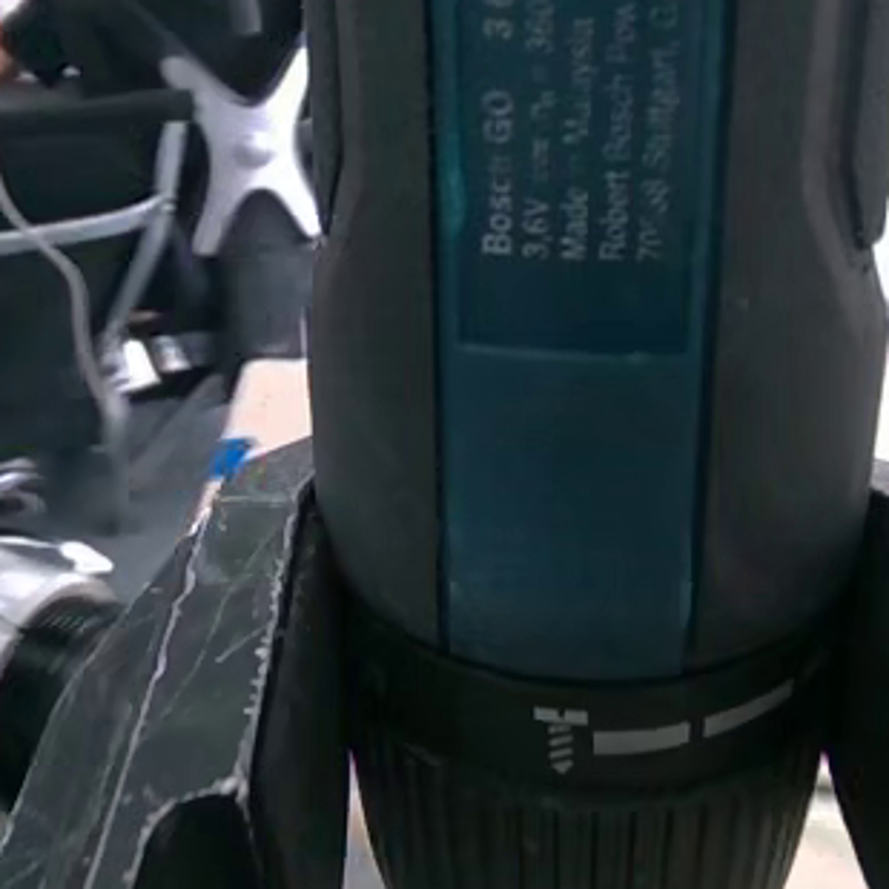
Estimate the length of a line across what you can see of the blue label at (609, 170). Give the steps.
Actual span ≈ 1.5 cm
Endpoints: (440, 170), (715, 170)
Apparent span = 715 - 440 = 275 px
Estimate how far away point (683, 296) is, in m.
0.061
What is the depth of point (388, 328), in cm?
6.5
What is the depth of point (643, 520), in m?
0.065
